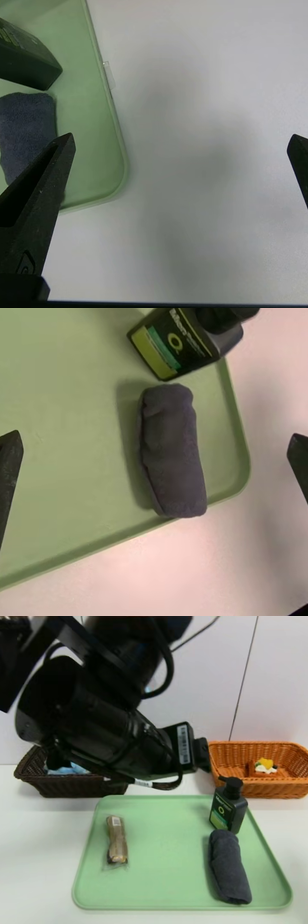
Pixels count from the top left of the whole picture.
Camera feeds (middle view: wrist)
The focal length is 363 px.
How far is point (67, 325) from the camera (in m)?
0.338
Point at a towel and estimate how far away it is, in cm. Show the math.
Position in the image: (170, 448)
Opposite edges: (160, 384), (178, 518)
Apparent span = sqrt((178 - 160)**2 + (518 - 384)**2) = 135 px
Physical span ~ 12.3 cm
Distance from the camera = focal length * physical span / apparent span = 363 * 12.3 / 135 = 33.1 cm
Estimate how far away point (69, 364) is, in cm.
33.7
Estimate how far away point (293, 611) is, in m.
0.435
